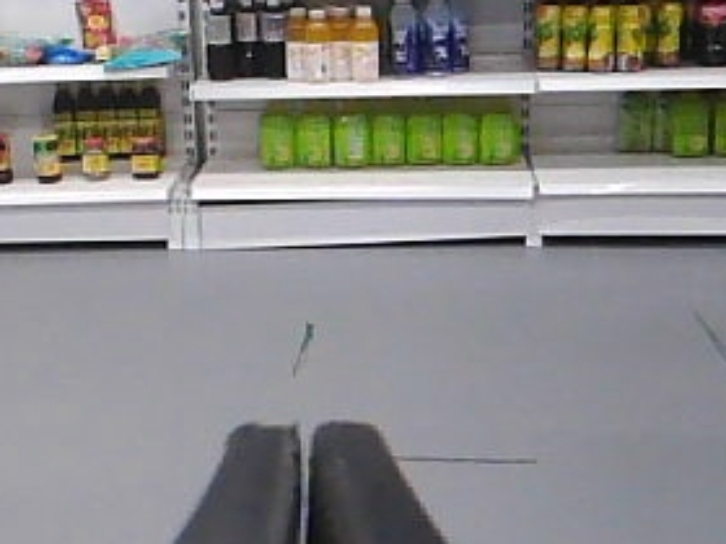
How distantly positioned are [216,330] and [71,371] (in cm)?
34.3

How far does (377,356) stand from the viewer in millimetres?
2606

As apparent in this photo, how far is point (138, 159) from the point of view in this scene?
10.938ft

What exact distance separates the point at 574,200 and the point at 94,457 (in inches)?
59.05

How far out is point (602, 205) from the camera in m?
3.22

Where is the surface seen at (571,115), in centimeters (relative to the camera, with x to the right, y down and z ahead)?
(56.6, -42.9, 351.8)

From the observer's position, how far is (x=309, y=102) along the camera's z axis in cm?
335.6

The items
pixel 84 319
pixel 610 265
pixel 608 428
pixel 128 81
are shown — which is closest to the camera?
pixel 608 428

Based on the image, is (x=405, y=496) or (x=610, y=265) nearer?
(x=405, y=496)

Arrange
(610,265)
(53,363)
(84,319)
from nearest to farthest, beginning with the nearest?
(53,363) → (84,319) → (610,265)

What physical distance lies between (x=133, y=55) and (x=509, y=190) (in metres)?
1.01

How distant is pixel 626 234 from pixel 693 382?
2.841 feet

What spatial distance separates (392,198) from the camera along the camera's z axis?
3.23m

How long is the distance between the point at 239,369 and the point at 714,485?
0.94 metres

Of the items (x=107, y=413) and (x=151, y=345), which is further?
(x=151, y=345)

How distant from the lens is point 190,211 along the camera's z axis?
3258mm

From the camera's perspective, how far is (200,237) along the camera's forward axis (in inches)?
129.23

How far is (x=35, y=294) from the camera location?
2984 mm

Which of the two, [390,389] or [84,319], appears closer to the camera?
[390,389]

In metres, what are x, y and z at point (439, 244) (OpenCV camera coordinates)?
(0.191, -0.068, 3.284)

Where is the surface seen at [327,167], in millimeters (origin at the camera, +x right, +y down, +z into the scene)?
(-97, -279, 3401)

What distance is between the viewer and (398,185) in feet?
10.72

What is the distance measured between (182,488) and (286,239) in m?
1.27
